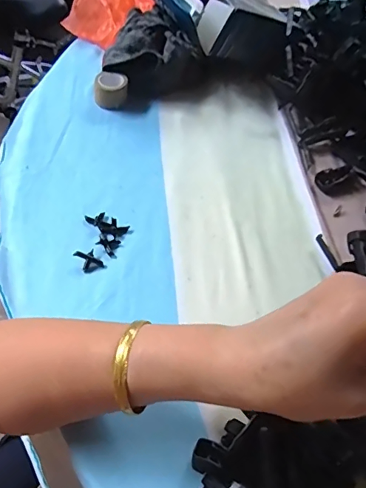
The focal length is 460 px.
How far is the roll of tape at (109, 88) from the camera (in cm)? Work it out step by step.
Opposite edges: (110, 72), (110, 110)
Real size ≈ 4.3 cm
Size in the image = 110 − 72 = 38 px
Distance = focal length × real size / size in the image = 460 × 4.3 / 38 = 52.1 cm
